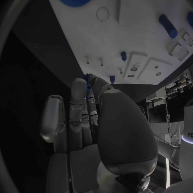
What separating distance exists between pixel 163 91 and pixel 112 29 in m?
1.644

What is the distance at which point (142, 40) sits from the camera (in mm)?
114

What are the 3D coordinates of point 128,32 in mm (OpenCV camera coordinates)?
(65, -114, 108)

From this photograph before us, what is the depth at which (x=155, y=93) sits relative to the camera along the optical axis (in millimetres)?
1036

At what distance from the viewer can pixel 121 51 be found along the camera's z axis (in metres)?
0.158

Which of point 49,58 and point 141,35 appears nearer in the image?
point 141,35

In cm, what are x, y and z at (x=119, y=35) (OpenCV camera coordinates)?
(4.7, -11.0, 12.0)

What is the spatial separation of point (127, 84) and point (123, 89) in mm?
61

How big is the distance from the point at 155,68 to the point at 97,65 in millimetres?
208

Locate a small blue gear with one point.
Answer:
(86, 77)

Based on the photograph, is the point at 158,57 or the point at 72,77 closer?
the point at 158,57

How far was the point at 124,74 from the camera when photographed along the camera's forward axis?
235 millimetres

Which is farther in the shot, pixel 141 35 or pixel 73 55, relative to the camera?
pixel 73 55

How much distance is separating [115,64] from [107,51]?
5.7 cm

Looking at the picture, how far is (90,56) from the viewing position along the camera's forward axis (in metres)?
0.179

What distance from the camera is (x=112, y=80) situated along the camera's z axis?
0.256 m

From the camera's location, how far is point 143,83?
0.287m

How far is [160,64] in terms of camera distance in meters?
0.151
